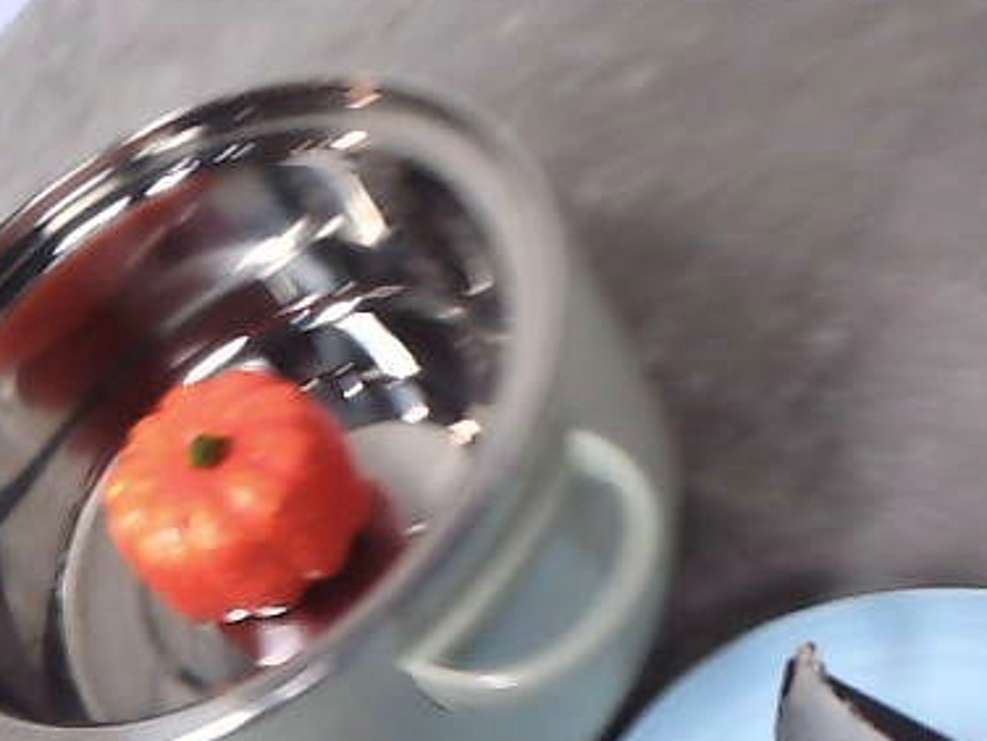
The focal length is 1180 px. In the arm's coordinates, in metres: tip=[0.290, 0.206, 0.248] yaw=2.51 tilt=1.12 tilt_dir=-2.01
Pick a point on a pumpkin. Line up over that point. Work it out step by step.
Pumpkin: pixel (234, 492)
Where the gripper would land: below the picture
Error right in the picture ≈ -0.090 m
Error up in the picture ≈ 0.148 m
Picture right, in the arm's axes = (cos(yaw), sin(yaw)) = (cos(2.51), sin(2.51)) = (-0.807, 0.590)
Picture up, in the arm's axes = (-sin(yaw), cos(yaw)) = (-0.590, -0.807)
Move = error right × picture right + error up × picture up = -0.090 × (-0.807, 0.590) + 0.148 × (-0.590, -0.807) = (-0.015, -0.173) m
New position = tip + move = (0.290, 0.206) + (-0.015, -0.173) = (0.275, 0.033) m
Length of the move = √((-0.015)² + (-0.173)²) = 0.174 m
Lined up before moving (within 0.02 m)? 0.174 ≥ 0.02, so no
